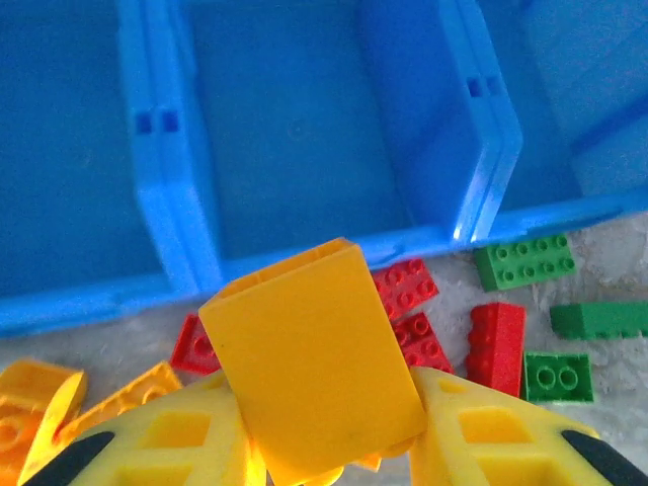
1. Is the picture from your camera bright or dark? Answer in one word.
Bright
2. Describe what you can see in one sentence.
A yellow gripper holds a yellow-orange block in front of a blue bin with compartments, with red, green and orange toy bricks scattered on a grey surface.
3. Checking: how far is the point at (505, 108) from my camera right now? Answer in centimetres. Leave out the unit.
19.0
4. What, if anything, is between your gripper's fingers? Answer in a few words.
A yellow-orange block
5. Kindly provide the distance between the yellow-orange brick at pixel (314, 349) and the point at (617, 136). Answer in centimetres. Leave out the unit.
30.7
6. Which sits in front relative to the camera, the point at (297, 239) or the point at (150, 106)?
point at (150, 106)
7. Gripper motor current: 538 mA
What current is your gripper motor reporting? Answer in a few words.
538 mA
8. Which of the two, the point at (574, 274) or the yellow-orange brick at pixel (314, 349), is further from the camera?
point at (574, 274)
